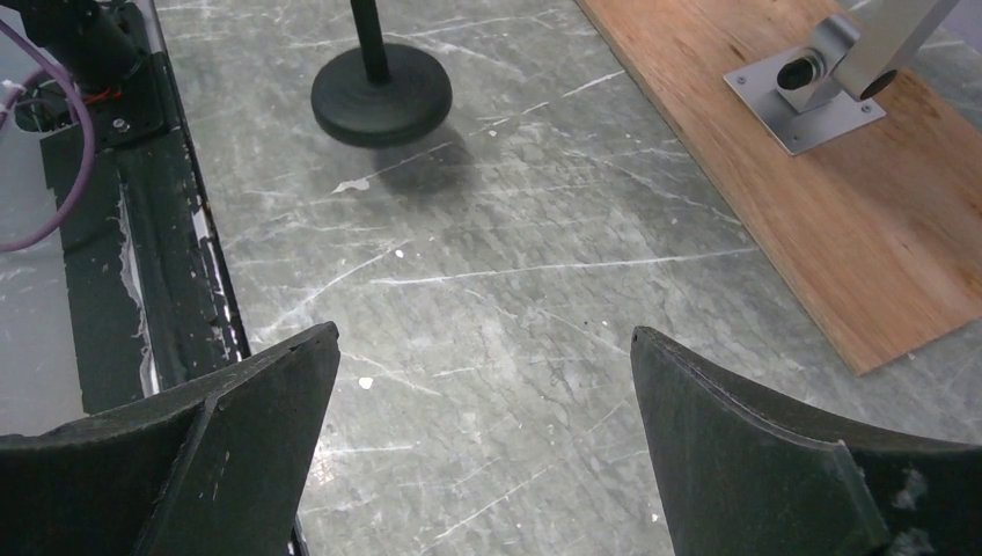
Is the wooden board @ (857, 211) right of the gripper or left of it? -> right
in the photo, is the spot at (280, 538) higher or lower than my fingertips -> lower
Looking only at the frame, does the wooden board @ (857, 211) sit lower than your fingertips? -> no
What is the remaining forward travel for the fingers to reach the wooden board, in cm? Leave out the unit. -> 21.2
